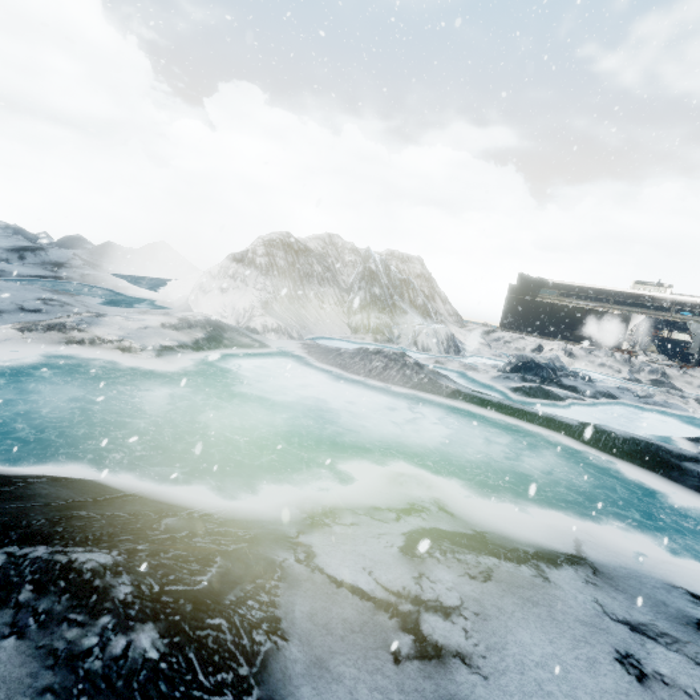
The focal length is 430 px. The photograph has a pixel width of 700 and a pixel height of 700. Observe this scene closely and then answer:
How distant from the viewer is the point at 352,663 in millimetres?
3526

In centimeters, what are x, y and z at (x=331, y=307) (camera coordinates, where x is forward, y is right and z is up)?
(2506, -113, 252)

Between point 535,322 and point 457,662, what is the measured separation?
109 ft

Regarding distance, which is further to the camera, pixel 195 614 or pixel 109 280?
pixel 109 280

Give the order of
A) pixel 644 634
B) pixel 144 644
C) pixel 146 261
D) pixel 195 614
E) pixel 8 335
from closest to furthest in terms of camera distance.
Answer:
pixel 144 644 → pixel 195 614 → pixel 644 634 → pixel 8 335 → pixel 146 261

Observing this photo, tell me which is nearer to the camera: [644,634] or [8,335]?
[644,634]

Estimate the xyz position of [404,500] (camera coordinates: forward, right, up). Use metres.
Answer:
(6.53, 0.82, -2.29)

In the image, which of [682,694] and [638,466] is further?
[638,466]

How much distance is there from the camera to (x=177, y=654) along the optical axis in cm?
287

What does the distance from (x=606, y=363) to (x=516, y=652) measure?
1060 inches

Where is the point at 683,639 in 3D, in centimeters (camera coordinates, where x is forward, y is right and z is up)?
(423, 323, -281)

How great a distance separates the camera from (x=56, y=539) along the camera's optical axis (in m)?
3.30

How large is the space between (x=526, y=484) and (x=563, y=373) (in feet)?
40.7

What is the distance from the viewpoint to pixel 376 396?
1301cm

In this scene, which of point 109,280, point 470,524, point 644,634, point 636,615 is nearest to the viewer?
point 644,634

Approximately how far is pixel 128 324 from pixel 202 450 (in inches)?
343

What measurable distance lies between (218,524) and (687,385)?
28.3 m

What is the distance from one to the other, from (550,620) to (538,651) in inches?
17.7

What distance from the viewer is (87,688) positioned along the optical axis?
2.45 metres

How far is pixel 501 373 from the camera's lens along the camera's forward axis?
1885 cm

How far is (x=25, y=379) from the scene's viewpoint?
9430 millimetres

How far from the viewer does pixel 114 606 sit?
2874mm

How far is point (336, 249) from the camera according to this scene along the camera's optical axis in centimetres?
3010
